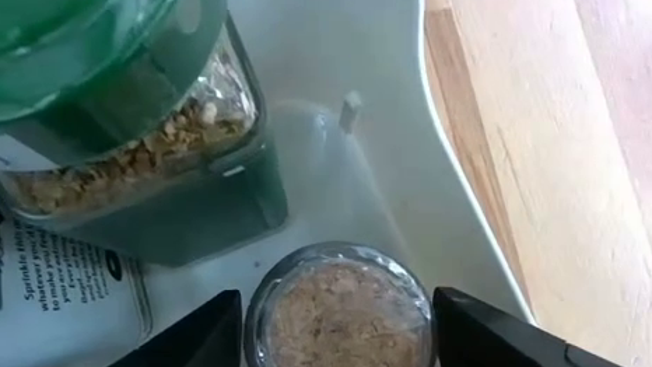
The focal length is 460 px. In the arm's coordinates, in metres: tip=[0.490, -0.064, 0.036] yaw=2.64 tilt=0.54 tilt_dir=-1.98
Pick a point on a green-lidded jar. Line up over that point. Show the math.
Green-lidded jar: at (18, 77)
Spot straight below the gripper: (347, 314)
Offset right in the image ≈ -0.032 m
Offset up in the image ≈ 0.020 m
Image right, in the arm's axes = (cos(yaw), sin(yaw)) = (cos(2.64), sin(2.64)) = (-0.877, 0.481)
Image up, in the arm's axes = (-sin(yaw), cos(yaw)) = (-0.481, -0.877)
Move = offset right · image right + offset up · image up = -0.032 · (-0.877, 0.481) + 0.020 · (-0.481, -0.877) = (0.018, -0.033) m
Goal = tip + move = (0.490, -0.064) + (0.018, -0.033) = (0.508, -0.097) m
Length of the move = √(0.018² + (-0.033)²) = 0.038 m
Lined up already (within 0.02 m)? 0.038 ≥ 0.02, so no
